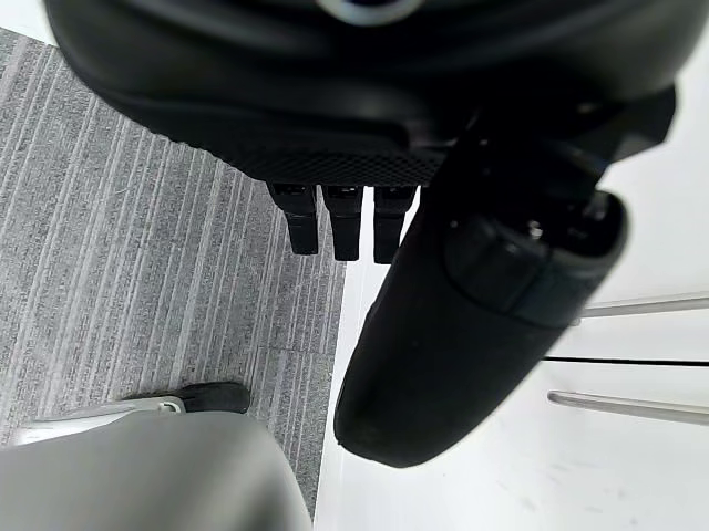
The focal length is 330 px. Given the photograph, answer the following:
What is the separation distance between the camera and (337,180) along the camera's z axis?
3.11 inches

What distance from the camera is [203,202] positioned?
0.636 m

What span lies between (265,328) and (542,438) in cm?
51.6

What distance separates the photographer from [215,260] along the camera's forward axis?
0.630 metres

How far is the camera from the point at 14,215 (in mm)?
505

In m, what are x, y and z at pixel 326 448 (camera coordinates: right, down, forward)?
(-0.087, 0.326, 0.640)

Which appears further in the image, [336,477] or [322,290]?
[322,290]

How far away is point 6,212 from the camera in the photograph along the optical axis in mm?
500

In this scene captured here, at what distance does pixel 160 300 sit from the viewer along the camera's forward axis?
0.579m

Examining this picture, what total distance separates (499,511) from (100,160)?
0.768m

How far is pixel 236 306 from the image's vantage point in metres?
0.634

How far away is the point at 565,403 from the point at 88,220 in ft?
2.343

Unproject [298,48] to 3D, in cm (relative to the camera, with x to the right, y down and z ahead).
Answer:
(-0.9, -2.9, 4.1)

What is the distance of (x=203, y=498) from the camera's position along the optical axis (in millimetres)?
143

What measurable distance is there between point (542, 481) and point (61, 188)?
2.528ft

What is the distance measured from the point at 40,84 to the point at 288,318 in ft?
1.910

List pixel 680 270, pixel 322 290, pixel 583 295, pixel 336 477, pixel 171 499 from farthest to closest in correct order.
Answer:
pixel 322 290
pixel 336 477
pixel 680 270
pixel 171 499
pixel 583 295

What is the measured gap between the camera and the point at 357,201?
0.425 feet

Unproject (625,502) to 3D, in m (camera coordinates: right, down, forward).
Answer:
(0.168, 0.148, 0.216)

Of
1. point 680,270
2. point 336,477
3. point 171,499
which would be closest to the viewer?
point 171,499

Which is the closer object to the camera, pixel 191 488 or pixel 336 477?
pixel 191 488

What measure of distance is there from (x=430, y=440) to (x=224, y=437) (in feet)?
0.511

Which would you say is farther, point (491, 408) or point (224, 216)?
point (224, 216)
